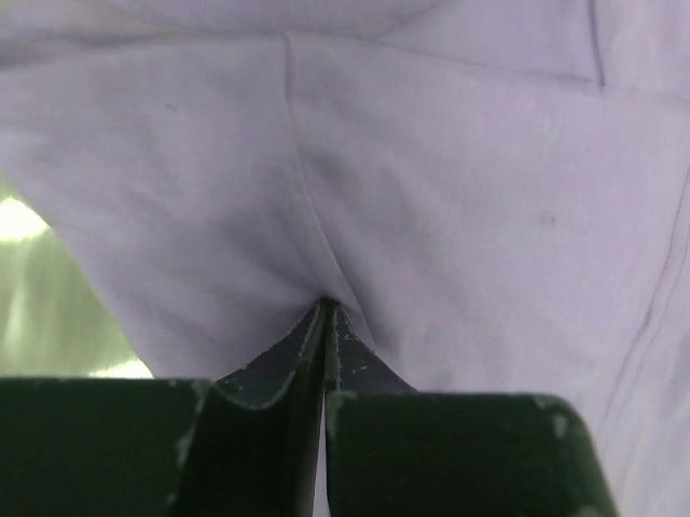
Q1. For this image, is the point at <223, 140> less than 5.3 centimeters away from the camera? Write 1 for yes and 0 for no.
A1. 0

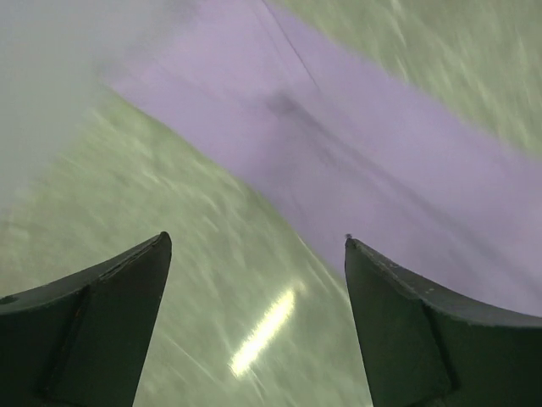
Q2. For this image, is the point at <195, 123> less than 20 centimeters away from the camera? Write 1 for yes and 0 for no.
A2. 0

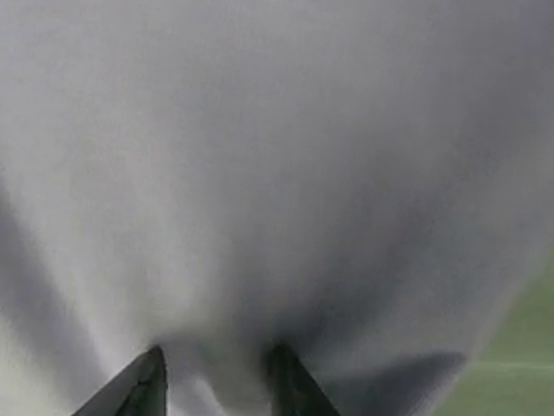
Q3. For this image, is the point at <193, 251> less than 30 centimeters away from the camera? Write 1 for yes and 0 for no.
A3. 1

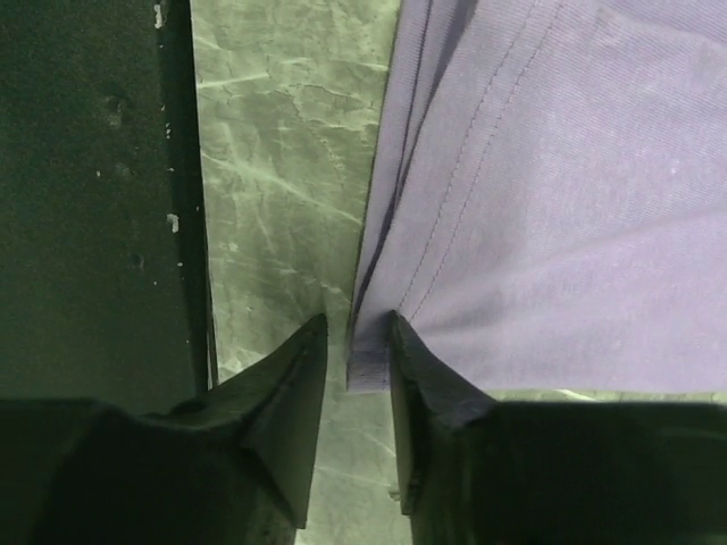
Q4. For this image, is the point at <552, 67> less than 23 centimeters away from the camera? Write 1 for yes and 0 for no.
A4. 1

